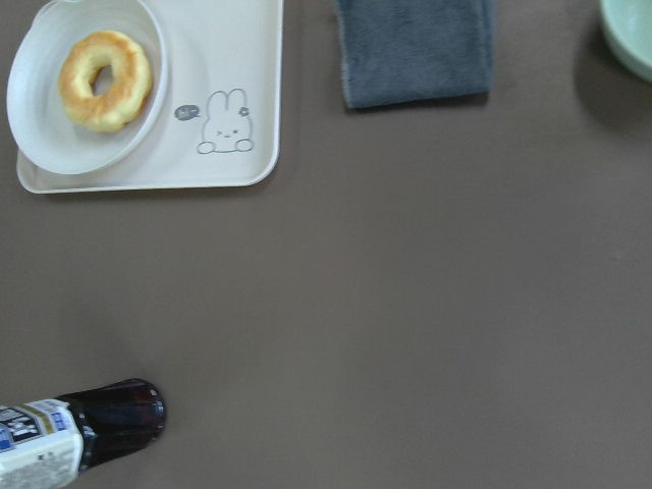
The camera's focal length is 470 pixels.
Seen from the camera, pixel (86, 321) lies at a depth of 0.477 m.
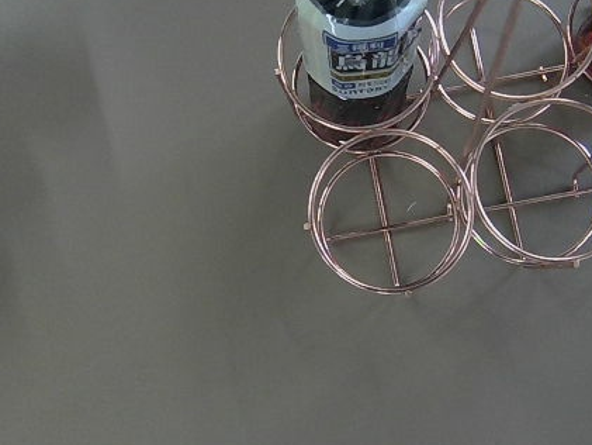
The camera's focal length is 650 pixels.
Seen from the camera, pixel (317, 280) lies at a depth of 0.455 m.
